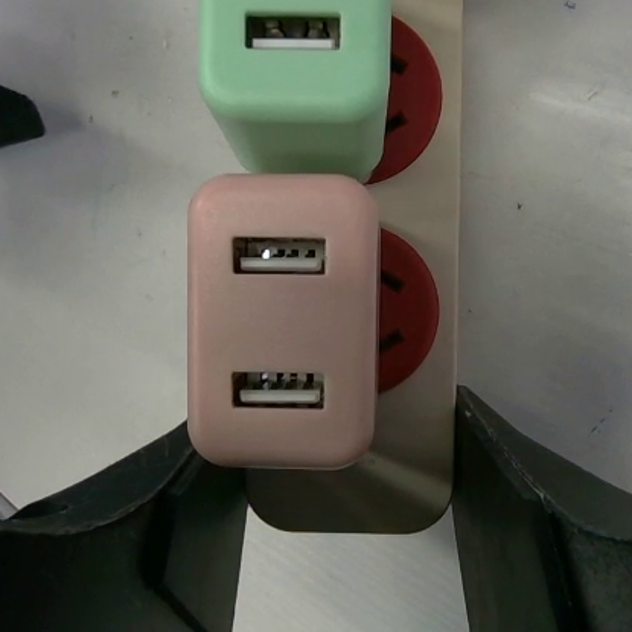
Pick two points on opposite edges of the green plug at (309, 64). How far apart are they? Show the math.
True size ≈ 2.5 cm
Endpoints: (200, 62), (389, 66)
Size in pixels = √((389 - 200)² + (66 - 62)²) = 189 px
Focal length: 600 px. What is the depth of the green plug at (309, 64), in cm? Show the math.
Distance from the camera = focal length · true size / size in pixels = 600 · 2.5 / 189 = 7.9 cm
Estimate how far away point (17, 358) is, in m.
0.260
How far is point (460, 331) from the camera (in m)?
0.164
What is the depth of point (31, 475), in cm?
26.1
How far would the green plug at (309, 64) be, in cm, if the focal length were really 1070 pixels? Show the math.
Distance from the camera = focal length · true size / size in pixels = 1070 · 2.5 / 189 = 14.2 cm
